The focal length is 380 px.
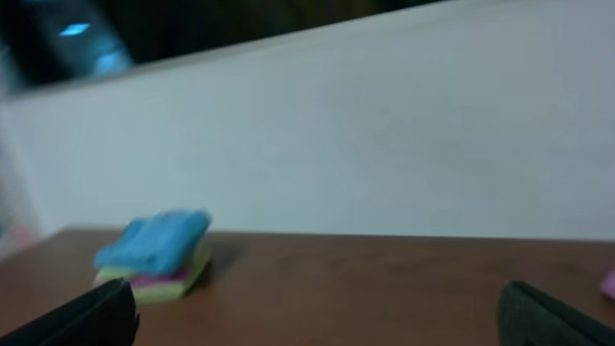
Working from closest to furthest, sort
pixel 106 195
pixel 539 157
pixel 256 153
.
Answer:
1. pixel 539 157
2. pixel 256 153
3. pixel 106 195

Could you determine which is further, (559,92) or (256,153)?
(256,153)

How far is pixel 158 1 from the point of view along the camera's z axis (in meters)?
0.807

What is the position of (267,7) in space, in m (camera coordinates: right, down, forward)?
(-0.077, -0.314, 0.709)

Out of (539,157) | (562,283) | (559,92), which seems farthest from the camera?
(539,157)

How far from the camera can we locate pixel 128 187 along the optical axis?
0.924m

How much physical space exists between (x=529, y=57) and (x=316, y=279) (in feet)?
1.480

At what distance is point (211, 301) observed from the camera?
0.566 m

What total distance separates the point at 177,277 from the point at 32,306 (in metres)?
0.284

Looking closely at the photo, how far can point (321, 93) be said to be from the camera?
0.667 metres

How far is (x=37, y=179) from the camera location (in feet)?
3.456

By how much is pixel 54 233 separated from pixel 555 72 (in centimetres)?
117.2

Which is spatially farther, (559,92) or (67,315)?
(559,92)

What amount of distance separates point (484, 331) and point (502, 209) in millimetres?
258

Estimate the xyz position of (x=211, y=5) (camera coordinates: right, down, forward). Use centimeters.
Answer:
(-19.4, -34.0, 75.7)

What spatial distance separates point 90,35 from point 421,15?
30.57 inches

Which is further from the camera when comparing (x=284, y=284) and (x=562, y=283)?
(x=284, y=284)

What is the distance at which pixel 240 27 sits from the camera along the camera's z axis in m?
0.742

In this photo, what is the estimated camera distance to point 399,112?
0.626m

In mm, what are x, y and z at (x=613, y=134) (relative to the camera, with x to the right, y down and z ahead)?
(436, -55, 523)

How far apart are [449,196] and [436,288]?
0.192 meters

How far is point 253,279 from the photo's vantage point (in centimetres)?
60.2

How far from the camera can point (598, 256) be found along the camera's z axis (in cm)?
50.0
